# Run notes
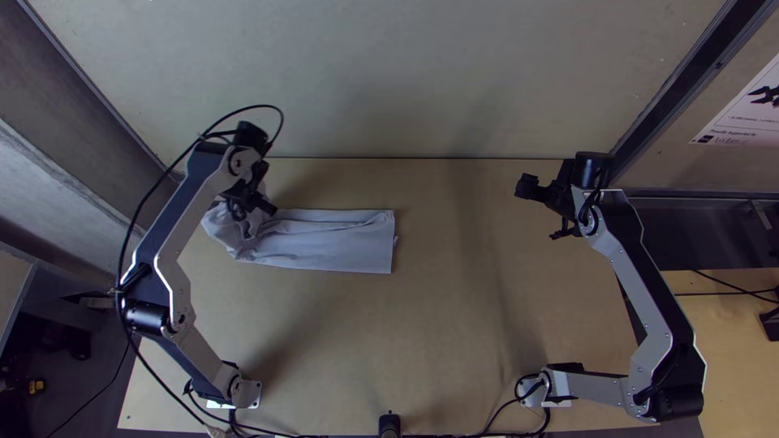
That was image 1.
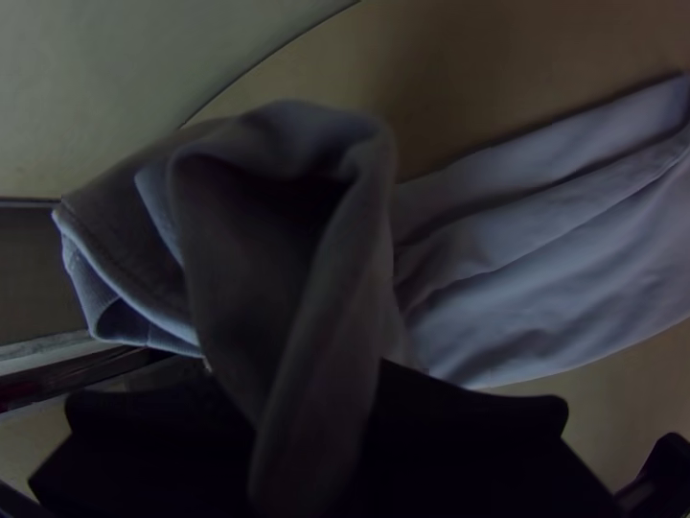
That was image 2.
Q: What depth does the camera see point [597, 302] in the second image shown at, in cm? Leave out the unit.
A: 20.3
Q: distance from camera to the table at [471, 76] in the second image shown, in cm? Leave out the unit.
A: 24.0
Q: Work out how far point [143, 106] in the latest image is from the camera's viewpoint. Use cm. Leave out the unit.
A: 31.3
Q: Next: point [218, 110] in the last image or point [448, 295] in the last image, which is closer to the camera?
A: point [448, 295] in the last image
